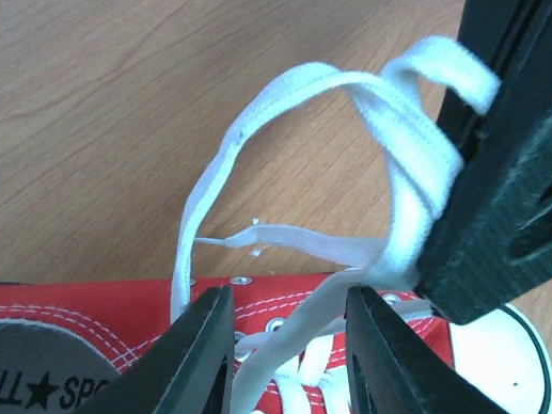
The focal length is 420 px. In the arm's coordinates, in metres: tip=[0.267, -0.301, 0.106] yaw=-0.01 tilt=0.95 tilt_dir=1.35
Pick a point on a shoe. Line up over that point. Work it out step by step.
Shoe: at (37, 348)
Going straight down, the gripper lands at: (272, 323)
Offset right in the image ≈ -0.068 m
Offset up in the image ≈ -0.005 m
Image right, in the arm's axes = (cos(yaw), sin(yaw)) = (cos(-0.01), sin(-0.01)) = (1.000, -0.010)
Image up, in the arm's axes = (-sin(yaw), cos(yaw)) = (0.010, 1.000)
Move = offset right × image right + offset up × image up = -0.068 × (1.000, -0.010) + (-0.005) × (0.010, 1.000) = (-0.068, -0.004) m
New position = tip + move = (0.267, -0.301) + (-0.068, -0.004) = (0.199, -0.305) m
Length of the move = √((-0.068)² + (-0.004)²) = 0.068 m
Lined up before moving (within 0.02 m)? 0.068 ≥ 0.02, so no
